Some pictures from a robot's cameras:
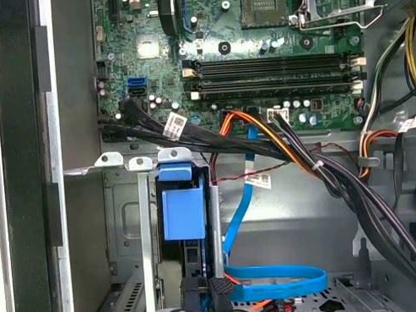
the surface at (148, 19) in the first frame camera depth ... 31 cm
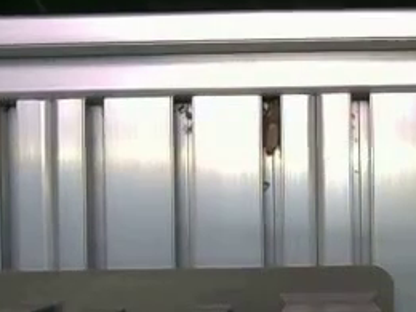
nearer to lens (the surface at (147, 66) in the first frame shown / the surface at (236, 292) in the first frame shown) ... the surface at (236, 292) in the first frame shown
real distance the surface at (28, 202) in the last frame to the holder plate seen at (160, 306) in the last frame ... 8 cm
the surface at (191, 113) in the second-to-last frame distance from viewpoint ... 31 cm
